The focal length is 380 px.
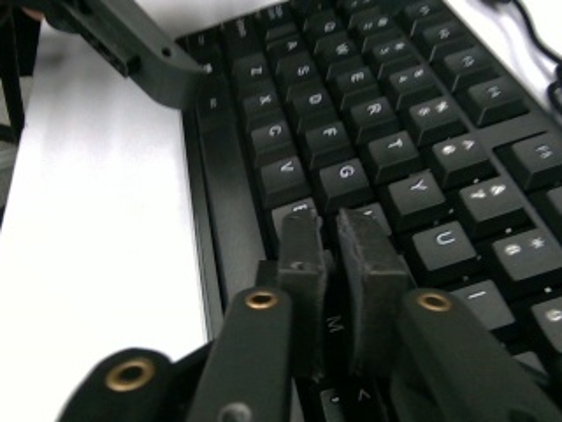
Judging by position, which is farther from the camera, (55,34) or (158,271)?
(55,34)

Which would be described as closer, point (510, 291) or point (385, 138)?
point (510, 291)

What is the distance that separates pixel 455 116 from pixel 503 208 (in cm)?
3.8

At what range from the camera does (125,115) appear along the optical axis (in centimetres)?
19.6

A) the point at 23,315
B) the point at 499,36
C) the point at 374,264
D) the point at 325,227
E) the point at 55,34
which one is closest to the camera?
the point at 374,264

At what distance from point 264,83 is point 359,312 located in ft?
0.394

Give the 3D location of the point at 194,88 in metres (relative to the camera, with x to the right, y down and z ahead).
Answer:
(-0.033, -0.046, 0.144)

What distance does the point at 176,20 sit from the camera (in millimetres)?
234

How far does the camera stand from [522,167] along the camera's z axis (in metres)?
0.116

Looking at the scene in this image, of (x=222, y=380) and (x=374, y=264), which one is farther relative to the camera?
(x=374, y=264)

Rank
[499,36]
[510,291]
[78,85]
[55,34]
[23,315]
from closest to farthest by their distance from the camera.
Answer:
[510,291] → [23,315] → [499,36] → [78,85] → [55,34]

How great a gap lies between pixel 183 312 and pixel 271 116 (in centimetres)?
8.1

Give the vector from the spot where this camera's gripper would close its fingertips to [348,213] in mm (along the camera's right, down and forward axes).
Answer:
(6, -6, -19)

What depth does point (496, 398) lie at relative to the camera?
0.148ft

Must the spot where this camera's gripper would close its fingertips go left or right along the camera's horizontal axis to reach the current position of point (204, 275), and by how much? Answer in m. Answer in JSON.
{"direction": "left", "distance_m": 0.036}

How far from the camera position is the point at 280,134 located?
0.146 metres

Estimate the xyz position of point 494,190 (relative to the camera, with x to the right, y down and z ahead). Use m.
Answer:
(0.064, -0.006, 0.113)

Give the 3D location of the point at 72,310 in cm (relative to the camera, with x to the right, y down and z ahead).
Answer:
(-7.7, 3.7, 14.2)

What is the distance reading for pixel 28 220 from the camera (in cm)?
17.0

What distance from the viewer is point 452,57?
145mm

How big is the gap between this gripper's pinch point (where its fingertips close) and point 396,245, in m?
0.025

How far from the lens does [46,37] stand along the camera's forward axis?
25.4 cm

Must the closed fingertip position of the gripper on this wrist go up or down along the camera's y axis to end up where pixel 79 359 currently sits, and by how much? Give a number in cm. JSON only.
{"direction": "down", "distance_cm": 4.4}

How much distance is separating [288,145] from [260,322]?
0.092 metres

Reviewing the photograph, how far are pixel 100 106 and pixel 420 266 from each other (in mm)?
180

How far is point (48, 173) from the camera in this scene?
0.184m

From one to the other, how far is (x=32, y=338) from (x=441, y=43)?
0.192 metres
